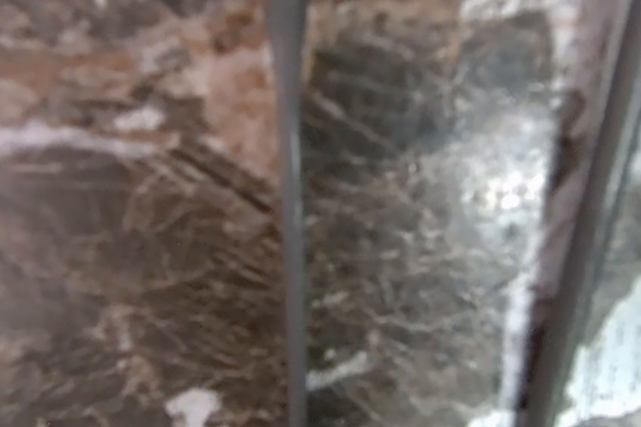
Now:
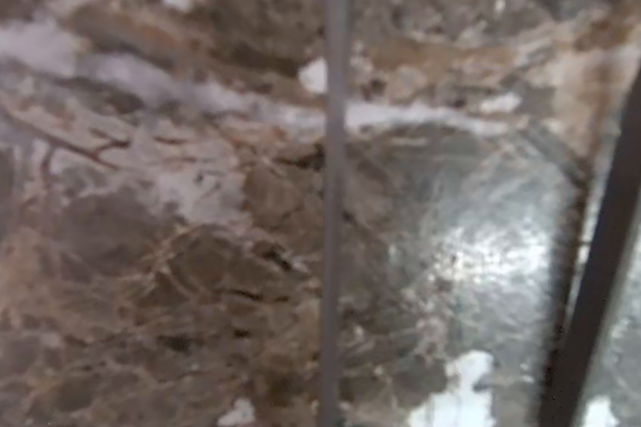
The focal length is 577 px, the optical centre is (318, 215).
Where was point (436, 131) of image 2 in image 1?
[68, 155]
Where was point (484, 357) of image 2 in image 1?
[207, 395]
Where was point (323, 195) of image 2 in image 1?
out of view
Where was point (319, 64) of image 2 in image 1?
out of view
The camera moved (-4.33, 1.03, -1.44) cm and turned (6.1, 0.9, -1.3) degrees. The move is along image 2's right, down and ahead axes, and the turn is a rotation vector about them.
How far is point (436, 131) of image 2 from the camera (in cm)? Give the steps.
Match in image 1: (68, 155)
Lens distortion: small
Without the rotation = (68, 155) rotated by (-6.1, -0.9, 1.3) degrees = (59, 211)
Shift in x = 59 − 436 = -377 px
Pixels from centre = 59 − 318 = -259 px
Depth = (focal length × move right − pixels from centre × move ahead) ÷ shift = (577 × (-4.33) − (-259) × (-1.44)) ÷ (-377) = (-2498.41 − 372.96) ÷ (-377) = -2871.37 ÷ (-377) = 7.6 cm
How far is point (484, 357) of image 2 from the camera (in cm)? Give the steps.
Match in image 1: (207, 395)
Lens distortion: small, but non-square pixels can throw off triangulation
Depth by eye ≈ 9.1 cm
